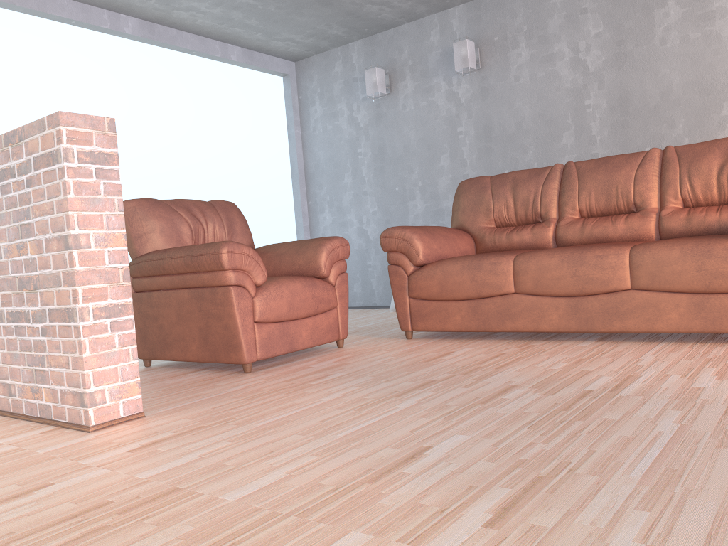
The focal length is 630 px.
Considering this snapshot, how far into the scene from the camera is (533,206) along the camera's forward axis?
3.82m

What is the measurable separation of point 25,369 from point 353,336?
2.02 metres

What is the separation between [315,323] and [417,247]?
0.71 meters

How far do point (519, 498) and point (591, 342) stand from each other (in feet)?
6.28

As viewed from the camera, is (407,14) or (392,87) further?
(392,87)

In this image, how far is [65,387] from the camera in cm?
216

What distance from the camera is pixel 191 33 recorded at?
526 cm

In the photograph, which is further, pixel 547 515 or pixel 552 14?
pixel 552 14

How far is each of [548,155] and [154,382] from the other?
3.34 metres

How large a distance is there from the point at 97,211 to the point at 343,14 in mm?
3624

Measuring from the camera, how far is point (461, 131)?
5223 mm

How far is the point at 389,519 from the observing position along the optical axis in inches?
47.3

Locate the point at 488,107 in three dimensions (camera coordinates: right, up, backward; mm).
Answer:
(1001, 1326, -5058)

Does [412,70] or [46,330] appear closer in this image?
[46,330]

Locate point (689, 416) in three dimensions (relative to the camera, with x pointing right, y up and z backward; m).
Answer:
(0.87, -0.38, -1.69)

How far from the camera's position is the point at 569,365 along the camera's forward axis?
2505 mm

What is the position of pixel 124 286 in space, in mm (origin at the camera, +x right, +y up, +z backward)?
(-837, -46, -2201)

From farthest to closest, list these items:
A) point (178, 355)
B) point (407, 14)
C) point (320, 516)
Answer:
point (407, 14) → point (178, 355) → point (320, 516)

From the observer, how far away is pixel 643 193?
11.3 feet

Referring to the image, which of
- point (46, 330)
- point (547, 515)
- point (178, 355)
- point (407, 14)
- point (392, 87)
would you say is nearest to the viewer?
point (547, 515)

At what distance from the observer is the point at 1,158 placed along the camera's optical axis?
2312 mm

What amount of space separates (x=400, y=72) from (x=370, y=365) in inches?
135

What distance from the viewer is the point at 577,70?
4620 mm
